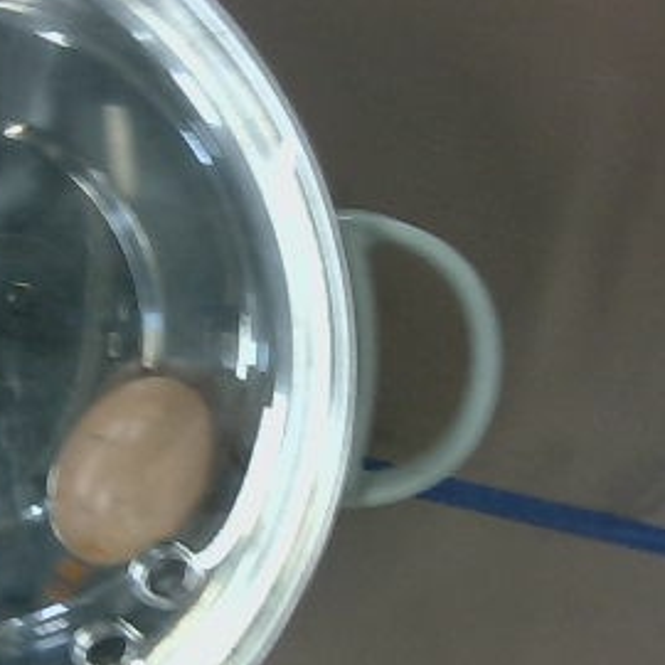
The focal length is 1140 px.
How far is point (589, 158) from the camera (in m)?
0.38
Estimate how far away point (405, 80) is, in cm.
37.4
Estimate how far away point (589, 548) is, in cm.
39.7
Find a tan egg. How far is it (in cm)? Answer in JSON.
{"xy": [134, 469], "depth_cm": 29.7}
